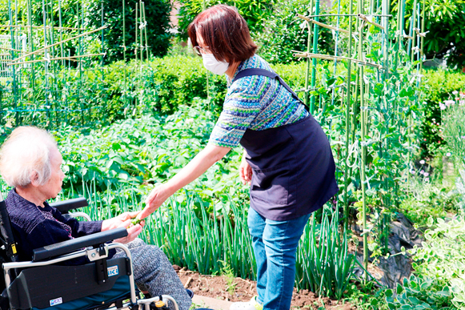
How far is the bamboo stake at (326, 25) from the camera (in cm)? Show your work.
Opposite edges: (296, 15), (356, 34)
True size: about 33.0 cm
Size in pixels = sqrt((356 - 296)^2 + (34 - 15)^2) = 63 px
Focal length: about 440 px
Depth = focal length * true size / size in pixels = 440 * 33.0 / 63 = 230.5 cm
